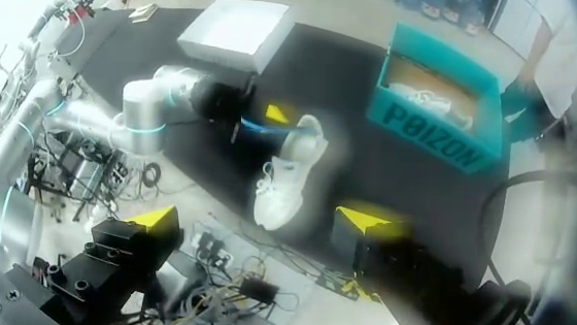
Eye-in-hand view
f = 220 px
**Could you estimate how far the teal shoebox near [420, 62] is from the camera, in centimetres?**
~56.4 cm

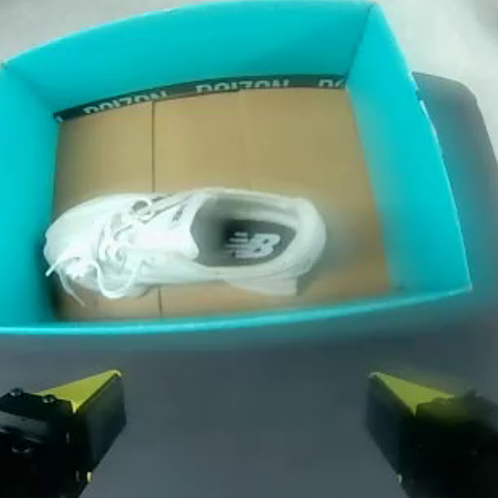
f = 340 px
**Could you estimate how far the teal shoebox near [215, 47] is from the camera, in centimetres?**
~31.7 cm

